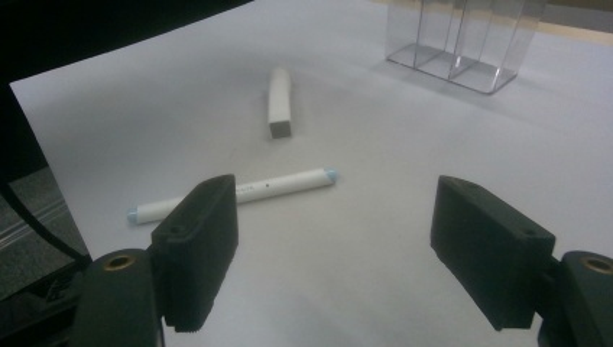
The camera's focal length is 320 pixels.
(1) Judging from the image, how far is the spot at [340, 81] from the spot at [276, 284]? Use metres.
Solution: 0.233 metres.
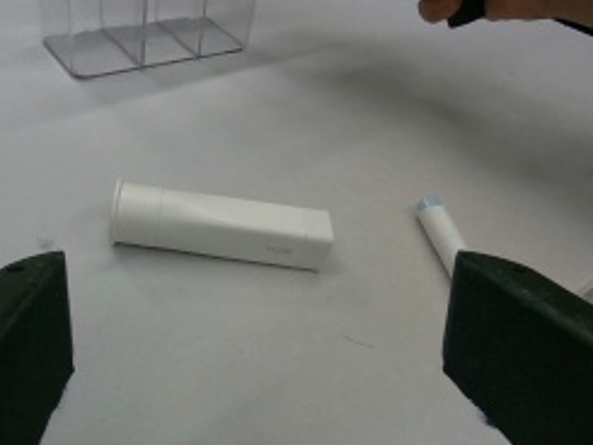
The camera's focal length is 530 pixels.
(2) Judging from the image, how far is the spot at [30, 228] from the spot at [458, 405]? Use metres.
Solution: 0.176 metres.
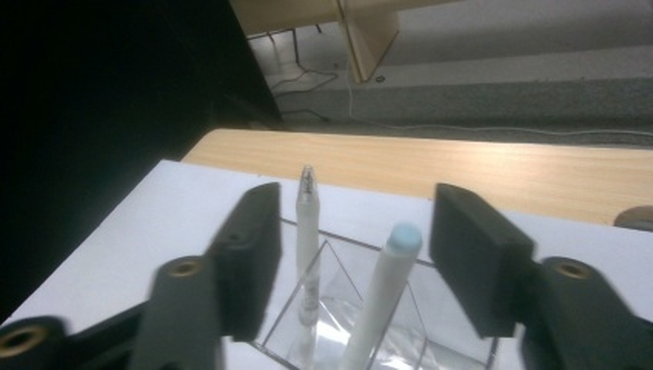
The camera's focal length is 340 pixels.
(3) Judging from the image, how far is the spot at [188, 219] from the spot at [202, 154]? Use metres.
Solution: 0.156 metres.
